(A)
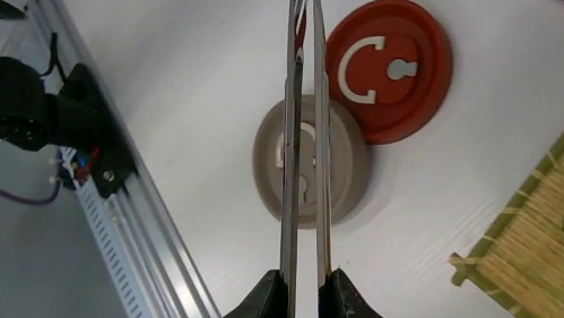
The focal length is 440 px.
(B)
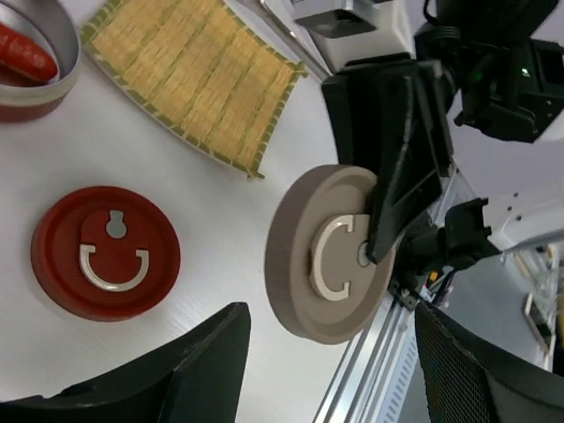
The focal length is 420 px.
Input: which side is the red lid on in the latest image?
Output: left
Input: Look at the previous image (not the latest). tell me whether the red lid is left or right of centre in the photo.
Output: right
